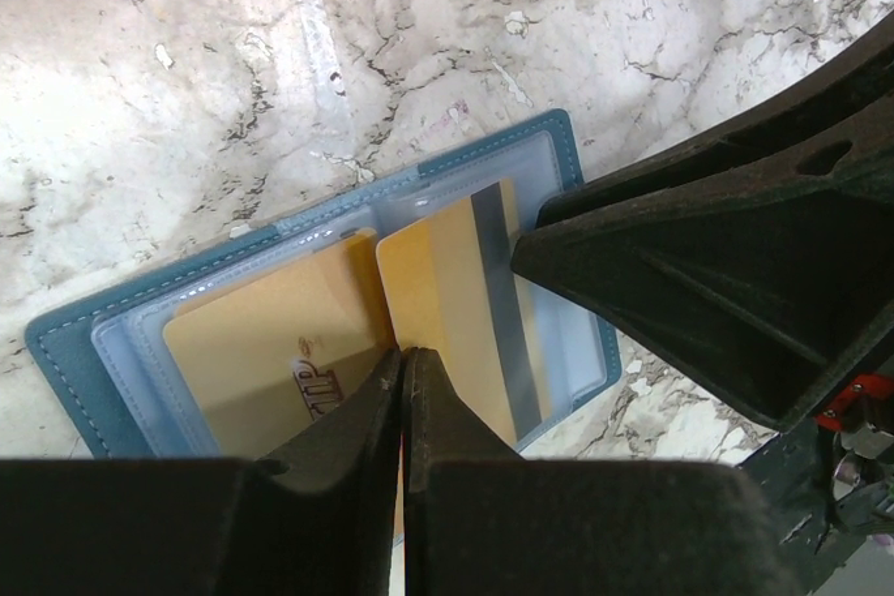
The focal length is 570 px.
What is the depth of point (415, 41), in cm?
15.3
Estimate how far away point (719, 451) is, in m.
0.27
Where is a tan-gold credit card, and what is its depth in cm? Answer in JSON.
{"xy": [277, 347], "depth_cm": 13.6}
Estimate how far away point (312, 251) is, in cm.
14.2
